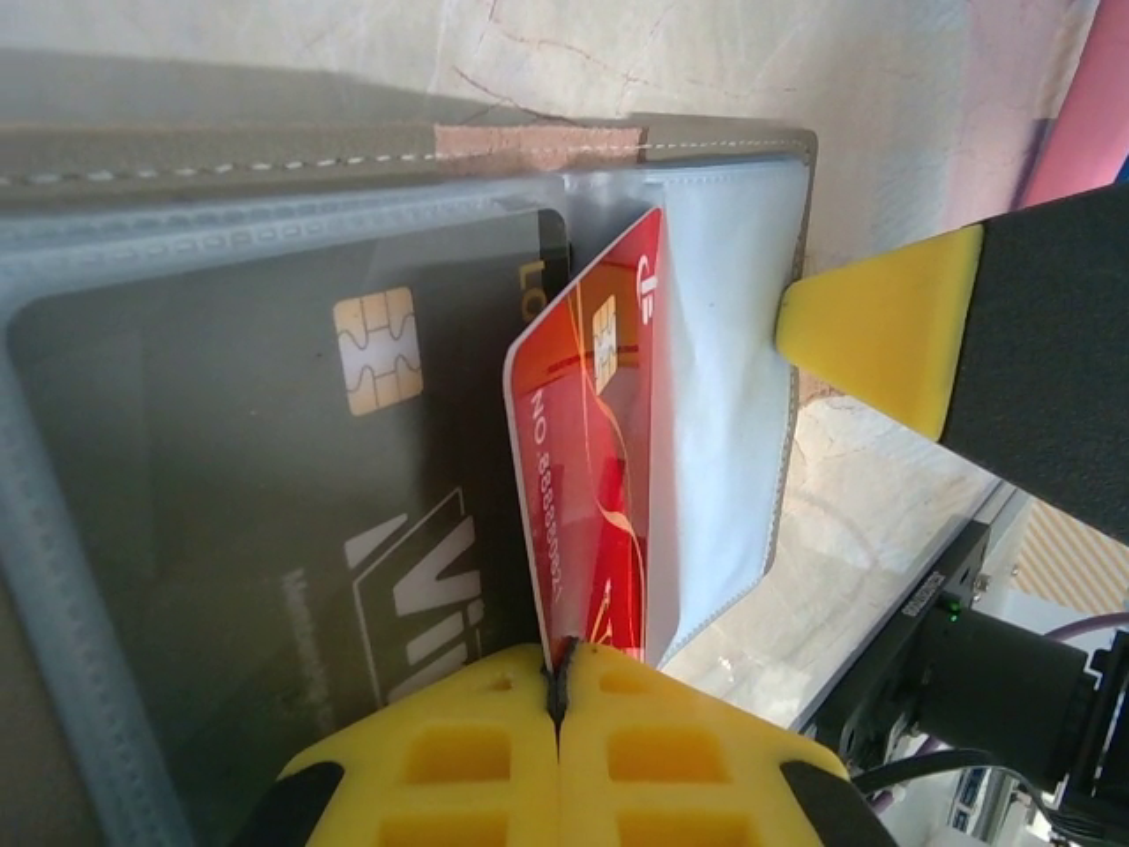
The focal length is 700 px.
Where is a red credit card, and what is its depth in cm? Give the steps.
Location: (577, 369)
Opposite edges: (566, 638), (586, 268)
Size in pixels = √((586 − 566)² + (638 − 268)²) = 371 px
True size ≈ 4.8 cm
Depth = focal length × true size ÷ size in pixels = 700 × 4.8 ÷ 371 = 9.1 cm
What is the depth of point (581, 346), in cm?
8.4
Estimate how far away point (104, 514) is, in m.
0.061
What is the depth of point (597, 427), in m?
0.091
